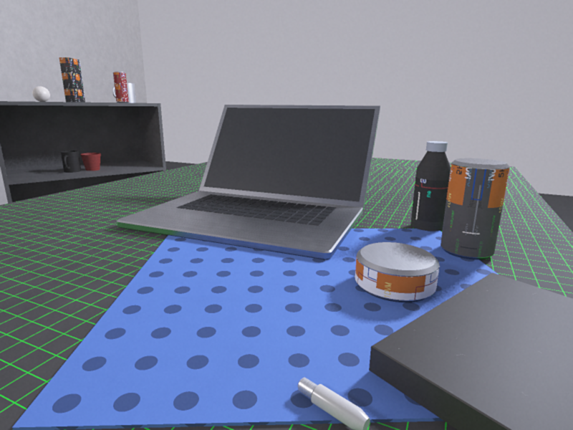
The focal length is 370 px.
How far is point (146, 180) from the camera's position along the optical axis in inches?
38.19

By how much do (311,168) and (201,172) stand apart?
0.47 meters

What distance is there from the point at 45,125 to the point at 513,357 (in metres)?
2.05

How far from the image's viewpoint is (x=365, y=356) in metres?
0.29

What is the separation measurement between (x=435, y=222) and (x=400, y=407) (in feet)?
1.28

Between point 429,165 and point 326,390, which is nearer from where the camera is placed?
point 326,390

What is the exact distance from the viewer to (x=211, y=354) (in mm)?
288

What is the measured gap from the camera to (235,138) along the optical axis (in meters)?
0.81

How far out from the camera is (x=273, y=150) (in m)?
0.77

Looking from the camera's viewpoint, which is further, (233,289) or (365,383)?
(233,289)

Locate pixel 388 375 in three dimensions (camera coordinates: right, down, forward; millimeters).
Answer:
(71, 111, 257)

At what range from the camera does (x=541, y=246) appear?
52.8 centimetres

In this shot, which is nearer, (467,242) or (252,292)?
(252,292)

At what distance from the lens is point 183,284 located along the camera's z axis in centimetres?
39.9

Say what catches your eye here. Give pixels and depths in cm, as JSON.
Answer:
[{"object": "can", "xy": [397, 271], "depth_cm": 35.7}, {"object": "laptop", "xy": [276, 180], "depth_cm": 74.0}, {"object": "plug", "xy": [334, 405], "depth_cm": 22.6}]

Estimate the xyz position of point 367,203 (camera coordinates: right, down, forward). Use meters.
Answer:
(0.165, -0.024, 0.757)

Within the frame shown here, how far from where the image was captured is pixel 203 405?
23.9 centimetres

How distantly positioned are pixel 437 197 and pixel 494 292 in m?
0.24
